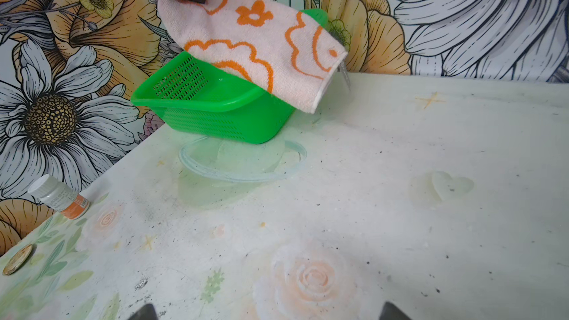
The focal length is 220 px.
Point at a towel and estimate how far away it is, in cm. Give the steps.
Pixel: (252, 36)
Endpoints: (190, 1), (329, 79)
Size in pixels = √((329 - 190)² + (79 - 1)²) = 159 px
True size ≈ 21.2 cm
Distance = focal length × true size / size in pixels = 220 × 21.2 / 159 = 29.3 cm
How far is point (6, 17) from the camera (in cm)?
39.5
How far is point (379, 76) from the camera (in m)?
0.368
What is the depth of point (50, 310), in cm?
31.2
